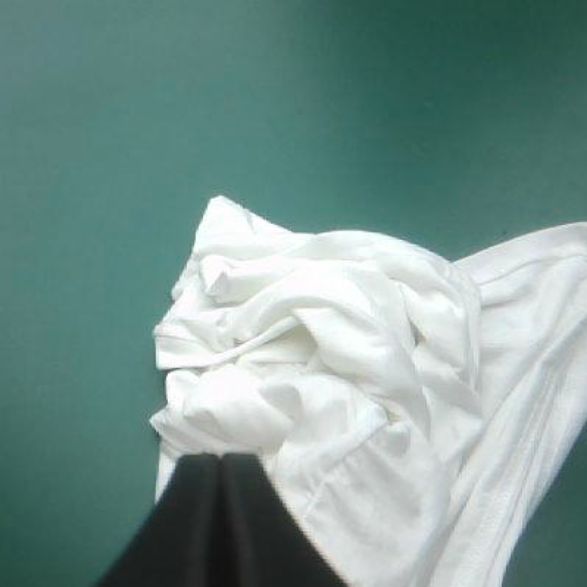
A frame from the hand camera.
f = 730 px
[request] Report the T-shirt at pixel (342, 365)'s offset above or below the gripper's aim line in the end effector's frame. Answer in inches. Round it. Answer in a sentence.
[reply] In the end effector's frame, the vertical correction needed to align with the T-shirt at pixel (342, 365) is 4 in down.
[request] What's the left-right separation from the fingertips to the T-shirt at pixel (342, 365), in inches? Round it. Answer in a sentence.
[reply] To be in line with the T-shirt at pixel (342, 365), the fingertips should slide 3 in right.
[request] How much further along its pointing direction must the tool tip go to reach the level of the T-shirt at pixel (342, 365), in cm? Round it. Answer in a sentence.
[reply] Depth-wise, along the approach, the T-shirt at pixel (342, 365) lies in front of the fingers by 27 cm.
